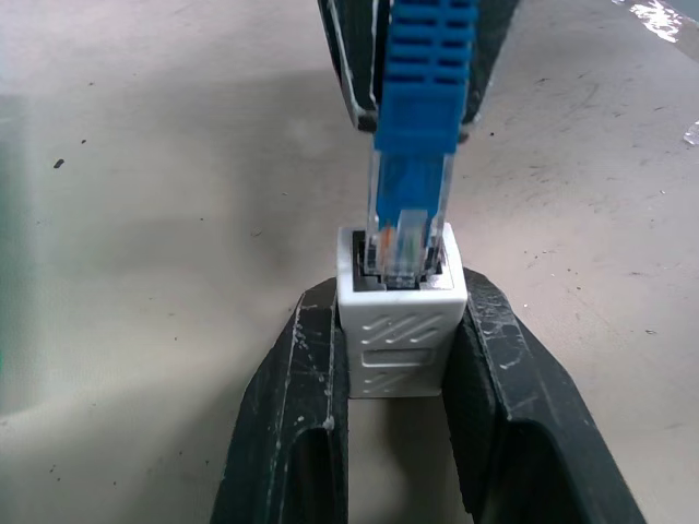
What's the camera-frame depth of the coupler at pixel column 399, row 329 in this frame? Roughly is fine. ~75 millimeters.
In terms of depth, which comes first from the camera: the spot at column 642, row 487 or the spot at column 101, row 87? The spot at column 642, row 487.
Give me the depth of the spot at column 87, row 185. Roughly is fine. ~127 millimeters.
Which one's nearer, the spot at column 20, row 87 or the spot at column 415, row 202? The spot at column 415, row 202.
